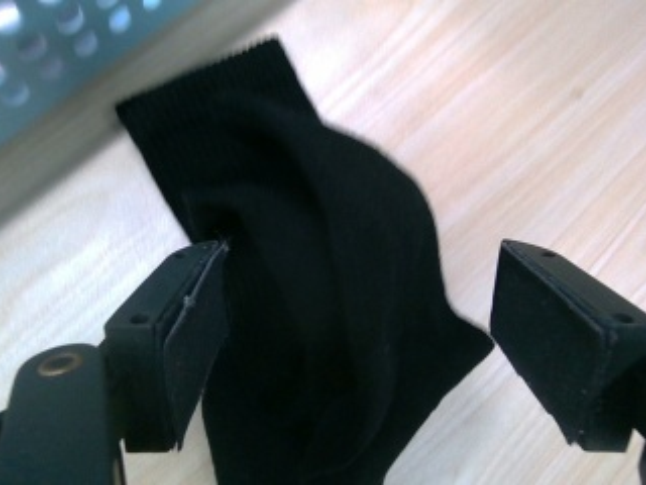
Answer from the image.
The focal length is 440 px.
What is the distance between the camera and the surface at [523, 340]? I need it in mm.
Looks like 90mm.
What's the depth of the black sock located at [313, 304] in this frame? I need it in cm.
About 17.6cm.
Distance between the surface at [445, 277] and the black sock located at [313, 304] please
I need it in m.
The distance is about 0.062m.
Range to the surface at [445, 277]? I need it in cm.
19.6cm, roughly.
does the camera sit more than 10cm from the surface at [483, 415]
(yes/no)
Yes.
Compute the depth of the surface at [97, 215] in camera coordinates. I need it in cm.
I'd estimate 17.1cm.
